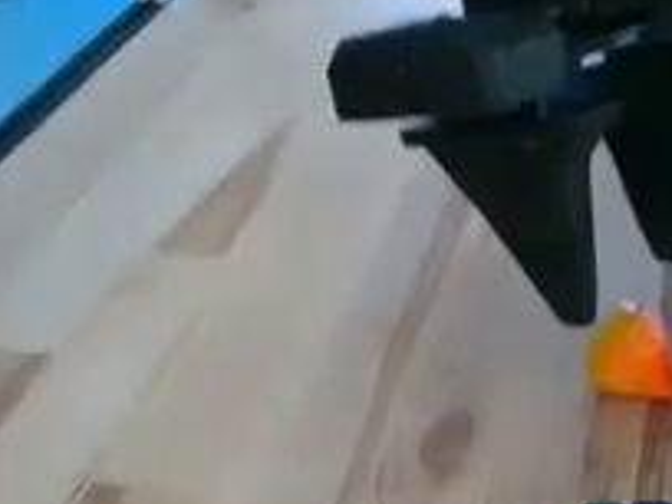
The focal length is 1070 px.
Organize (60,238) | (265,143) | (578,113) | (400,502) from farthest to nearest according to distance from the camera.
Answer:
(265,143)
(60,238)
(400,502)
(578,113)

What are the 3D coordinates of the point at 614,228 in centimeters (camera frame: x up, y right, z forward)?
(1.0, 12.0, 45.1)

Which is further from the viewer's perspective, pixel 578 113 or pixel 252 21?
pixel 252 21

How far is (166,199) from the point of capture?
1.658ft

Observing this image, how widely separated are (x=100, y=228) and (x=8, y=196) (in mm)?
56

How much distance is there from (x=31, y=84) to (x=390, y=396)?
32.3 cm

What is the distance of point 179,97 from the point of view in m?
0.587

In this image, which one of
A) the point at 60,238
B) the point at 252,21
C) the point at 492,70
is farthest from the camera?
the point at 252,21

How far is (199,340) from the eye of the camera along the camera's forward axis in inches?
16.52

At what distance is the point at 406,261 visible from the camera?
446 mm

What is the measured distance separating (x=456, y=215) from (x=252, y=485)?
6.67 inches

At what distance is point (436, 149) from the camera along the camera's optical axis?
30.7cm

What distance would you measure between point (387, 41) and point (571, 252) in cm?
8.5

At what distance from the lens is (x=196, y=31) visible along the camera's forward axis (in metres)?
0.652

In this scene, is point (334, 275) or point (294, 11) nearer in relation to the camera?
point (334, 275)

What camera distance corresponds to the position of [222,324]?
1.397ft

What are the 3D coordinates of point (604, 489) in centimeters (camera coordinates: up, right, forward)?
(-7.6, 8.6, 33.2)

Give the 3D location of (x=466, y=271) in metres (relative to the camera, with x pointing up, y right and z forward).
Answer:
(-0.008, 0.054, 0.437)

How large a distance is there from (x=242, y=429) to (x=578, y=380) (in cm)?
11.9

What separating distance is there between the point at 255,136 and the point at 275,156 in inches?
0.88

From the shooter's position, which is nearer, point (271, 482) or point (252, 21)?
point (271, 482)

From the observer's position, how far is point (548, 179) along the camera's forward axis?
0.296 meters

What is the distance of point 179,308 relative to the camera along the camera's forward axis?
0.437 meters
